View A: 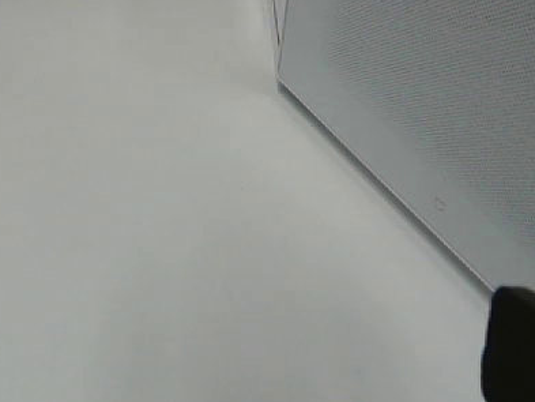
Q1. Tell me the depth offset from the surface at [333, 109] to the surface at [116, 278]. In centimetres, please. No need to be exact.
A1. -8 centimetres

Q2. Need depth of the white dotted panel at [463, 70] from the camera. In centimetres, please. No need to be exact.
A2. 33 centimetres

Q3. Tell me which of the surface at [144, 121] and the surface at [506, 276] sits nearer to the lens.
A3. the surface at [506, 276]

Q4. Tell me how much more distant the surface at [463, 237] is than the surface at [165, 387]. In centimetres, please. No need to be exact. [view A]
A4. 6 centimetres

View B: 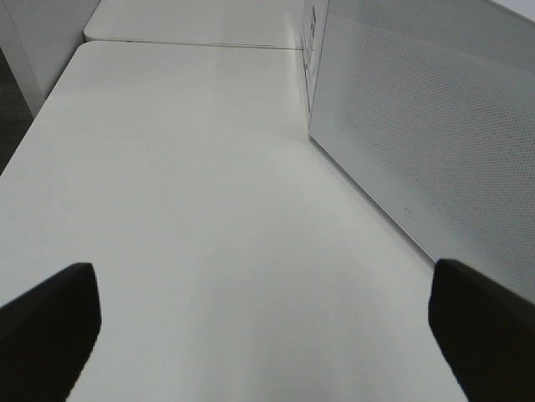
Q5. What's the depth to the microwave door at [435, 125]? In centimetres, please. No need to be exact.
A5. 32 centimetres

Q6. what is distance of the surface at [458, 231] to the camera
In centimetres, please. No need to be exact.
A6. 34 centimetres

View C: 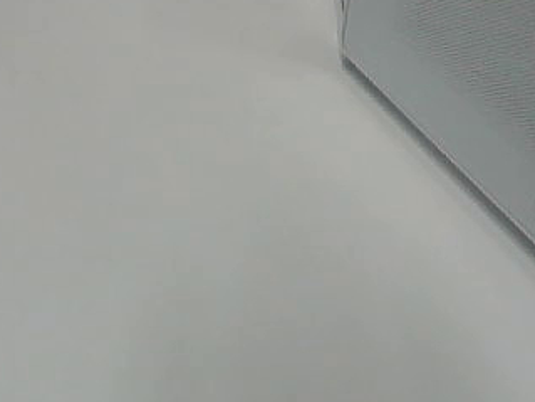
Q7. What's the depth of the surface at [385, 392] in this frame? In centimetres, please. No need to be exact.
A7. 34 centimetres

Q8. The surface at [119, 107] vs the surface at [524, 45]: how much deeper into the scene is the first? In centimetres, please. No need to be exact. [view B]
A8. 29 centimetres

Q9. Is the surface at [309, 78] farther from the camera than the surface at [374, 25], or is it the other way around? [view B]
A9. the surface at [309, 78]

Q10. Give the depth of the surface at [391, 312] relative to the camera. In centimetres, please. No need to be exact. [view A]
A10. 36 centimetres

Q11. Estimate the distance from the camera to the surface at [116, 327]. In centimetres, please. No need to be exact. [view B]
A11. 34 centimetres

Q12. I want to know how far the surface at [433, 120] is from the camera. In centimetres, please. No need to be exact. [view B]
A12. 32 centimetres

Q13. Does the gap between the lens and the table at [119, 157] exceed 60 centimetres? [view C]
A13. no

